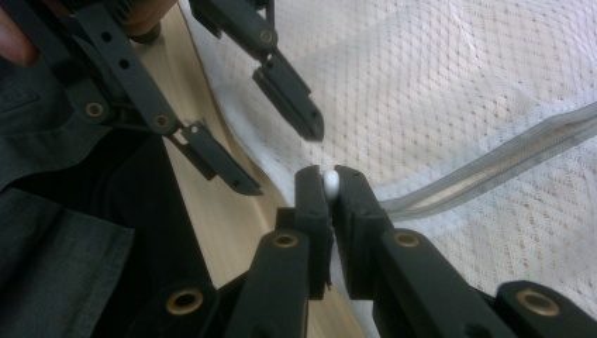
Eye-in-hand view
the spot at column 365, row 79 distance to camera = 17.6 cm.
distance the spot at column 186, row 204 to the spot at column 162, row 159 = 5.9 cm.
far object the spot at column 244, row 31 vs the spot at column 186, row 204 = The spot at column 186, row 204.
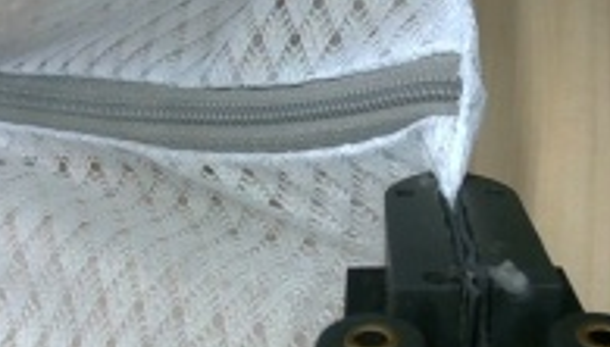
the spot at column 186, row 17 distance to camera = 17.5 cm.
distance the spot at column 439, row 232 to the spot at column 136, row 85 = 10.0 cm.
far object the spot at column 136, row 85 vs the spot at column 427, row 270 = The spot at column 136, row 85.
